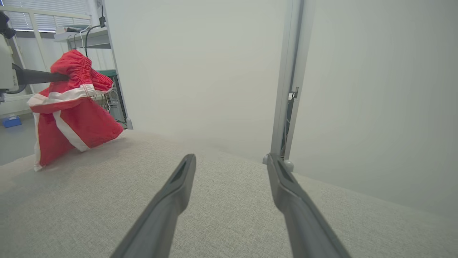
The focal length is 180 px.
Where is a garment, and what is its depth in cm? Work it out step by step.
Pixel: (71, 118)
Edge pixels: (59, 58), (79, 150)
Size in pixels = √((79 - 59)² + (150 - 58)²) = 94 px
True size ≈ 19.2 cm
Depth = focal length · true size / size in pixels = 180 · 19.2 / 94 = 36.8 cm
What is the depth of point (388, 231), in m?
0.220
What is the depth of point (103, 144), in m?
0.448
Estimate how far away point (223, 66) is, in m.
0.636
